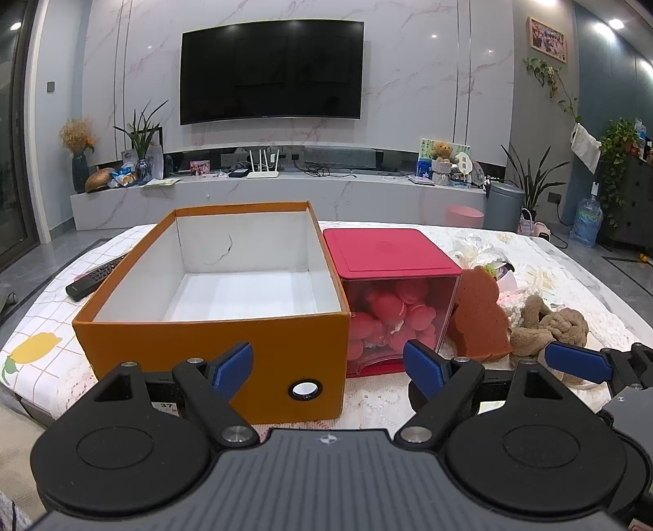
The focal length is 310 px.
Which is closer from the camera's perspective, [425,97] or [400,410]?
[400,410]

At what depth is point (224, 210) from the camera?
437mm

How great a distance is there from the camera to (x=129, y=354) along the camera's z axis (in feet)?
0.649

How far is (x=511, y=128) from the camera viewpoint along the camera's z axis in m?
1.816

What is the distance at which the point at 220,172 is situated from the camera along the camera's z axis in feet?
6.315

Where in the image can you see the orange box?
(212, 347)

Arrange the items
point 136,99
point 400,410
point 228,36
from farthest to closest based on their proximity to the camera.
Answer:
point 136,99 > point 228,36 > point 400,410

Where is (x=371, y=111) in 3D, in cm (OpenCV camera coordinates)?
(29.2, -107.7, 180.1)

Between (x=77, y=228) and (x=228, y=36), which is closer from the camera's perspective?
(x=228, y=36)

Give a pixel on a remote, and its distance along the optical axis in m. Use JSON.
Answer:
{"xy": [96, 278], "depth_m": 0.425}

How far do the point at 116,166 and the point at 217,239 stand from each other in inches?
87.50

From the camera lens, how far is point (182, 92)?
1.597 metres

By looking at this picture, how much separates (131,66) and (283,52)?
1203 millimetres

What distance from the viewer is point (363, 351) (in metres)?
0.303

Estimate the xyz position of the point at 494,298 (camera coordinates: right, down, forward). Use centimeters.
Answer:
(21.5, 3.0, 35.2)

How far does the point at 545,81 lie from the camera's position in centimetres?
159.6

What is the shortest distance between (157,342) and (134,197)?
6.764 ft

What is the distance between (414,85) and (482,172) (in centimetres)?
78.6

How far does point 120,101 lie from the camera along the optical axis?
5.390 ft
